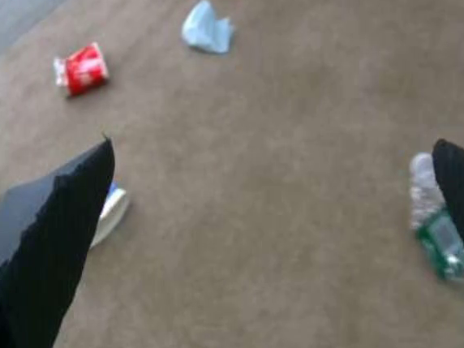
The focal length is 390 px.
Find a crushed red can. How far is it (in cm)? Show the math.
Pixel: (81, 72)
Opposite edges: (56, 81), (104, 61)
Size in pixels = √((104 − 56)² + (81 − 61)²) = 52 px
True size ≈ 10.9 cm
Depth = focal length × true size ÷ size in pixels = 390 × 10.9 ÷ 52 = 81.8 cm
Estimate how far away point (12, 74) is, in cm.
106.4
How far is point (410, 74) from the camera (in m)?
0.662
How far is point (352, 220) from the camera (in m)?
0.515
